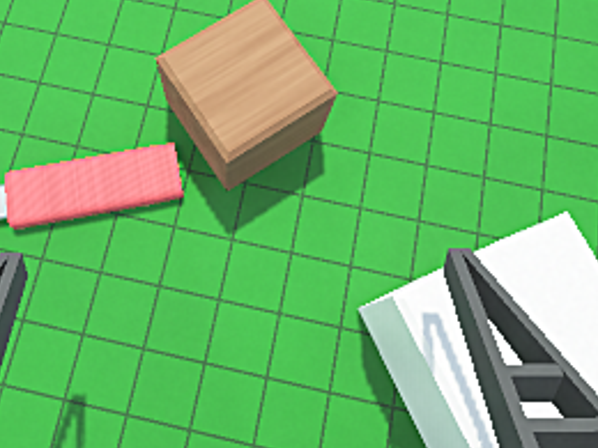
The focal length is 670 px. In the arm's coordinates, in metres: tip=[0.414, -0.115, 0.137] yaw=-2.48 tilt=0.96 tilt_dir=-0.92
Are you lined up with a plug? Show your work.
Plug: pixel (83, 187)
Spot straight below the gripper: (233, 292)
Error right in the picture ≈ -0.034 m
Error up in the picture ≈ 0.024 m
Picture right, in the arm's axes = (cos(yaw), sin(yaw)) = (cos(-2.48), sin(-2.48)) = (-0.789, -0.614)
Picture up, in the arm's axes = (-sin(yaw), cos(yaw)) = (0.614, -0.789)
Move = error right × picture right + error up × picture up = -0.034 × (-0.789, -0.614) + 0.024 × (0.614, -0.789) = (0.042, 0.002) m
New position = tip + move = (0.414, -0.115) + (0.042, 0.002) = (0.456, -0.113) m
Distance to move = √(0.042² + 0.002²) = 0.042 m
Lined up (within 0.02 m)? 0.042 ≥ 0.02, so no
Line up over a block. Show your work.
Block: pixel (244, 90)
Spot straight below the gripper: (233, 292)
Error right in the picture ≈ 0.003 m
Error up in the picture ≈ 0.038 m
Picture right, in the arm's axes = (cos(yaw), sin(yaw)) = (cos(-2.48), sin(-2.48)) = (-0.789, -0.614)
Picture up, in the arm's axes = (-sin(yaw), cos(yaw)) = (0.614, -0.789)
Move = error right × picture right + error up × picture up = 0.003 × (-0.789, -0.614) + 0.038 × (0.614, -0.789) = (0.021, -0.032) m
New position = tip + move = (0.414, -0.115) + (0.021, -0.032) = (0.435, -0.147) m
Distance to move = √(0.021² + (-0.032)²) = 0.038 m
Already lined up (within 0.02 m)? 0.038 ≥ 0.02, so no
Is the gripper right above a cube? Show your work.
Cube: pixel (560, 309)
Spot straight below the gripper: (233, 292)
Error right in the picture ≈ 0.056 m
Error up in the picture ≈ -0.007 m
Picture right, in the arm's axes = (cos(yaw), sin(yaw)) = (cos(-2.48), sin(-2.48)) = (-0.789, -0.614)
Picture up, in the arm's axes = (-sin(yaw), cos(yaw)) = (0.614, -0.789)
Move = error right × picture right + error up × picture up = 0.056 × (-0.789, -0.614) + (-0.007) × (0.614, -0.789) = (-0.048, -0.029) m
New position = tip + move = (0.414, -0.115) + (-0.048, -0.029) = (0.366, -0.144) m
Distance to move = √((-0.048)² + (-0.029)²) = 0.056 m
Lined up (within 0.02 m)? 0.056 ≥ 0.02, so no
